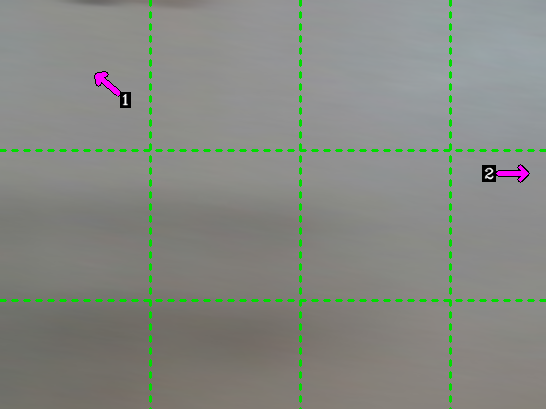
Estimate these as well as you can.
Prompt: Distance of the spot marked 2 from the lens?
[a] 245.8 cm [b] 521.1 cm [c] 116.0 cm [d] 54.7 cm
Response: d

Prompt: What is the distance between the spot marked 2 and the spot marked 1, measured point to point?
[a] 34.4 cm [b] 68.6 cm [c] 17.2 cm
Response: a

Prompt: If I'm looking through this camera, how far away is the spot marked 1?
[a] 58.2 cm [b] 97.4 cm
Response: a

